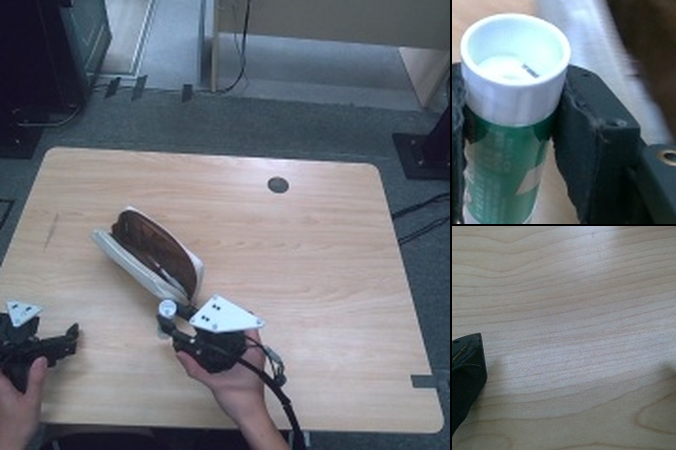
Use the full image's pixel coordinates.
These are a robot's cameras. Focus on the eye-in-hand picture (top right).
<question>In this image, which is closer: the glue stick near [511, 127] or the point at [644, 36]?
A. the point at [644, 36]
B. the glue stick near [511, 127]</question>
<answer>B.</answer>
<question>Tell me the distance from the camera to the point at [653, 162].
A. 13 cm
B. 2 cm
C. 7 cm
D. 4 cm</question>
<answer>C.</answer>
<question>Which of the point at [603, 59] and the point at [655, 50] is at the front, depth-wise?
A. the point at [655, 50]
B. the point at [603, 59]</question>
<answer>B.</answer>
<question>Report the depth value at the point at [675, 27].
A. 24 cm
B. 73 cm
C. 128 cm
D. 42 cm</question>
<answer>A.</answer>
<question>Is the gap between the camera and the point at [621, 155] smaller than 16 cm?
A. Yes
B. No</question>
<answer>A.</answer>
